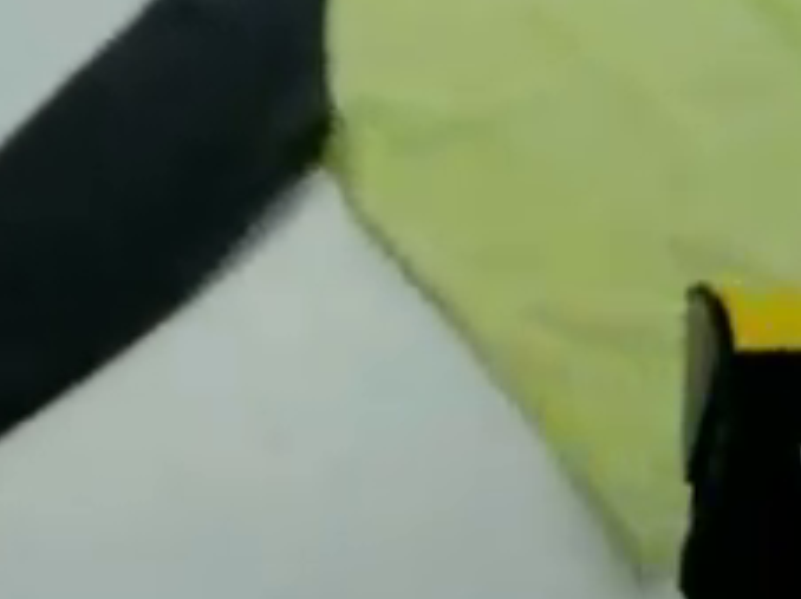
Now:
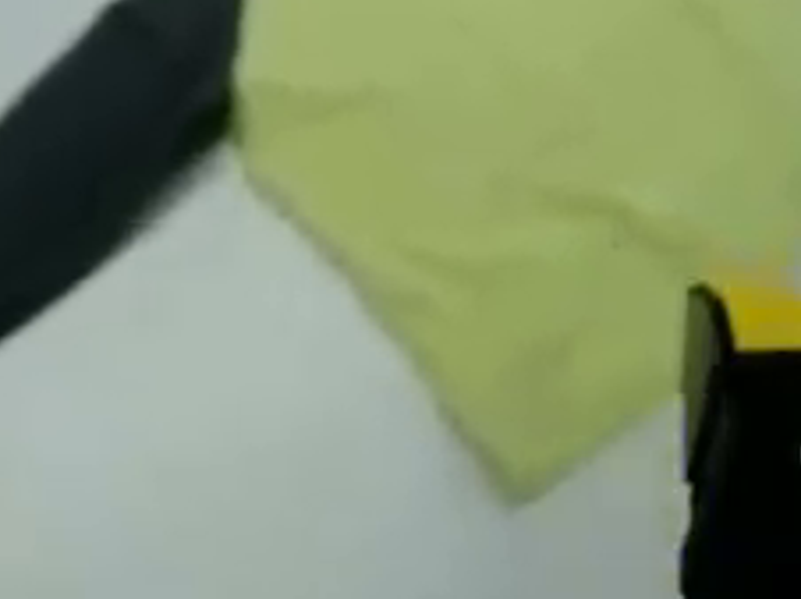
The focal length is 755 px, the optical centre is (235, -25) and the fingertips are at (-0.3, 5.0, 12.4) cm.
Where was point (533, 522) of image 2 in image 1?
out of view
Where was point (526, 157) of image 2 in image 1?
[639, 197]
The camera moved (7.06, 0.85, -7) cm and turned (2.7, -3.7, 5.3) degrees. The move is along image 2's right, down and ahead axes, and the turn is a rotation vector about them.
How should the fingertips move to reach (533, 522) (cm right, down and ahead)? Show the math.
Same point in image 1: out of view, so can't triangulate
Depth by eye ≈ 21.4 cm
Right of the camera ≈ 11.3 cm
Down from the camera ≈ 20.9 cm
Offset = (right, down, depth) - fingertips = (11.3, 20.9, 21.4) - (-0.3, 5.0, 12.4) = (11.6, 15.9, 9.0) cm
Is that point where the fingertips would close? no
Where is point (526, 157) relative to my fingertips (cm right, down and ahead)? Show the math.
Same point in image 1: (639, 197)
Lens distortion: too large to triangulate
Depth by eye ≈ 34.0 cm
Right of the camera ≈ 14.1 cm
Down from the camera ≈ 8.9 cm
Offset = (right, down, depth) - fingertips = (14.1, 8.9, 34.0) - (-0.3, 5.0, 12.4) = (14.4, 3.9, 21.6) cm
Is that point where the fingertips would close? no
